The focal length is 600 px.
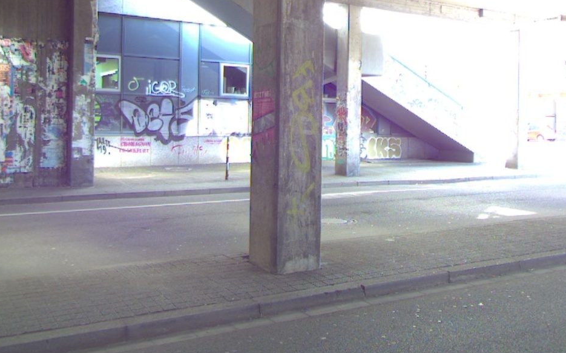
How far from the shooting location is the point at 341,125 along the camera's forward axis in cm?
1583

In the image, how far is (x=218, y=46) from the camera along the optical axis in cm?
1766

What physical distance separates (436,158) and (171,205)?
1269 cm

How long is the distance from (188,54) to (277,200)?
1277cm

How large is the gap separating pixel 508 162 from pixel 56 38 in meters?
14.6

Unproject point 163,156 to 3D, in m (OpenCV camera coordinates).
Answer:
(-3.44, -0.56, 17.15)

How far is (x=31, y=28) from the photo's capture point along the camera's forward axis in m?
11.7

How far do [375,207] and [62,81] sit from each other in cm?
690

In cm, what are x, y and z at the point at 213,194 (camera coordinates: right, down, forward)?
(-134, 33, 1152)

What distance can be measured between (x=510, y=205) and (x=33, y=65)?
942cm

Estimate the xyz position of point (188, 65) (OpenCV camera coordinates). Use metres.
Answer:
(-2.77, -3.12, 17.22)

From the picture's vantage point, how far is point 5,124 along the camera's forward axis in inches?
458

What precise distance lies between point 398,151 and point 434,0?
20.2 feet

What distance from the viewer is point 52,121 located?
12.1m

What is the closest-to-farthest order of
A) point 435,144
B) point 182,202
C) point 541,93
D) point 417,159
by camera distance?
point 182,202 → point 417,159 → point 435,144 → point 541,93

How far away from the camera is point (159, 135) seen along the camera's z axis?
17.0m

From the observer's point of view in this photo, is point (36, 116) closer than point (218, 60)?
Yes

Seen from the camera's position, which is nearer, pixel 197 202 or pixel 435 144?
pixel 197 202

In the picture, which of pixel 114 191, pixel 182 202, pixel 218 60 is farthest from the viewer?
pixel 218 60

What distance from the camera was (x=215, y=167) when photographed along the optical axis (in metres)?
16.3

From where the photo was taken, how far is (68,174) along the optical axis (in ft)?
40.0

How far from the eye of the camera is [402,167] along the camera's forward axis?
17.6m

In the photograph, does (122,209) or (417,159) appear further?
(417,159)
